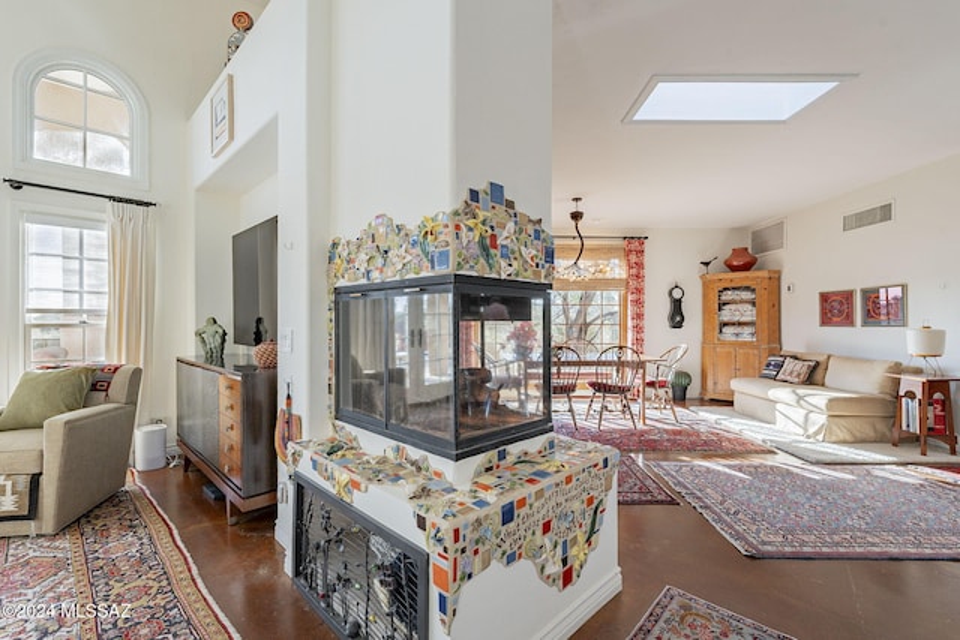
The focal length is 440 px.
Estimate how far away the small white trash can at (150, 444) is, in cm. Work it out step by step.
Edges: (150, 423), (150, 471)
Actual size: about 37.6 cm
Size in the image = 471 - 423 = 48 px
Depth = focal length * actual size / size in the image = 440 * 37.6 / 48 = 344.7 cm
